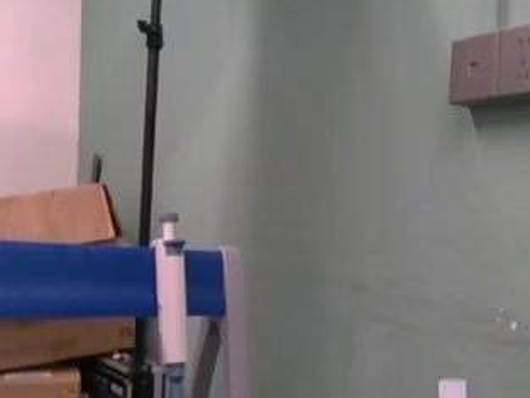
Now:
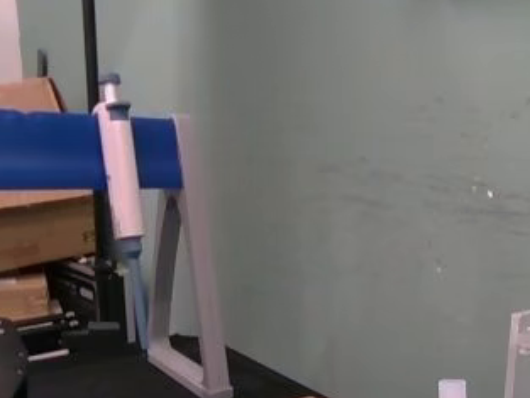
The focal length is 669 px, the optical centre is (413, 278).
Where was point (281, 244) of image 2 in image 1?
[310, 356]
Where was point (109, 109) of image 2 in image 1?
[166, 245]
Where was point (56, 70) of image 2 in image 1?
[109, 174]
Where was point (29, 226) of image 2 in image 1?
[69, 321]
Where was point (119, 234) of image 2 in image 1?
[165, 360]
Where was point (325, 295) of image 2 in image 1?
out of view
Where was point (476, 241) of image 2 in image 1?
[499, 368]
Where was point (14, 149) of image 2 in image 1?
[78, 281]
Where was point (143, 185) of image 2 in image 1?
[189, 313]
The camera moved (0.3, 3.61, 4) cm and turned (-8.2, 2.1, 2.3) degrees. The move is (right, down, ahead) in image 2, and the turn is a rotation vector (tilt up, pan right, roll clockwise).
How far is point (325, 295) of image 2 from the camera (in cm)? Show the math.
Match in image 1: out of view, so can't triangulate
Depth ≈ 112.6 cm
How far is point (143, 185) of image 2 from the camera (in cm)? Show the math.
Match in image 1: (189, 313)
Lens distortion: small
With the camera's turn undone = (189, 313) rotated by (8.2, -2.1, -2.3) degrees = (161, 227)
Shift in y = 227 − 185 = 42 px
Pixels from centre = 227 − 278 = -51 px
Depth = (focal length × move down − pixels from centre × move ahead) / shift = (669 × 3.61 − (-51) × 4) / 42 = (2415.09 − (-204)) / 42 = 2619.09 / 42 = 62.4 cm
